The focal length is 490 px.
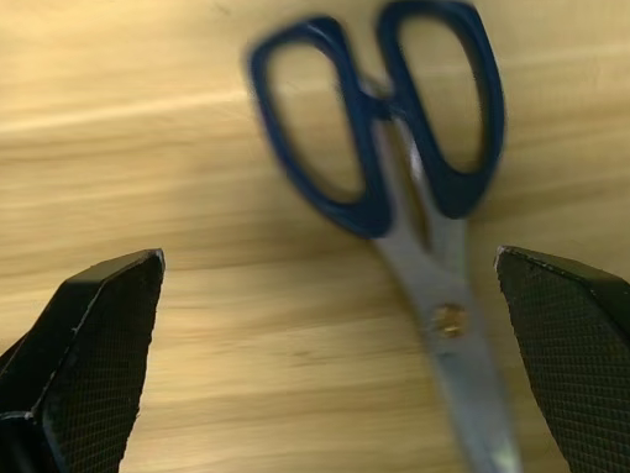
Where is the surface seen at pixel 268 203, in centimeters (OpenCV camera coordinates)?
(-1.5, -1.1, 15.7)

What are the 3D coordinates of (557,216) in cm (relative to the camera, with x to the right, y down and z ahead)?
(7.8, -0.6, 16.0)

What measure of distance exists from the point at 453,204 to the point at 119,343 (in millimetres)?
113

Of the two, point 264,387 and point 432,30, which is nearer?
point 264,387

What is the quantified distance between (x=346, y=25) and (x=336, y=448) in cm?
14.2

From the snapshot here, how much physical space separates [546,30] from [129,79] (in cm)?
15.1

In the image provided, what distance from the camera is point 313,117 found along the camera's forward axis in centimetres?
16.5

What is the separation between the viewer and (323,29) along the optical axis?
0.169 metres

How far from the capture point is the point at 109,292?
0.243 feet

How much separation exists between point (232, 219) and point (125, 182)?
1.51 inches

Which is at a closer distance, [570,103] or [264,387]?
[264,387]

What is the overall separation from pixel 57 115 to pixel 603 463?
175 mm

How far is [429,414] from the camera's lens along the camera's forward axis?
0.473 ft

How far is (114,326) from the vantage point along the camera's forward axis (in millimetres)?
74

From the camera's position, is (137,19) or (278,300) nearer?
(278,300)

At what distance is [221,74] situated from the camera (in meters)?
0.168

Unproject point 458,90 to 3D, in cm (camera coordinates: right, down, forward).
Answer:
(5.0, -5.1, 16.9)

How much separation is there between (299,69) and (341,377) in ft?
0.341

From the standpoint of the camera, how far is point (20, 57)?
0.546 ft

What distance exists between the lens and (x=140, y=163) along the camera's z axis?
15.9cm

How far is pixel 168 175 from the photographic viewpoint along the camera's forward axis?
15.8cm
